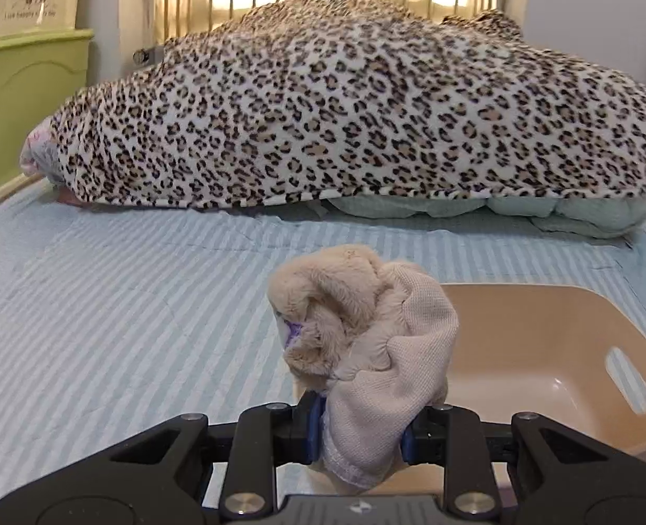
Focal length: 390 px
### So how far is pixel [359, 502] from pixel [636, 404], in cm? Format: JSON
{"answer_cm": 36.0}

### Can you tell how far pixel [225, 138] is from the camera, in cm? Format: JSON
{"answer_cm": 66.6}

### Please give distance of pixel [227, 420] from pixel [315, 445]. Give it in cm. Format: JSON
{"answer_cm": 27.1}

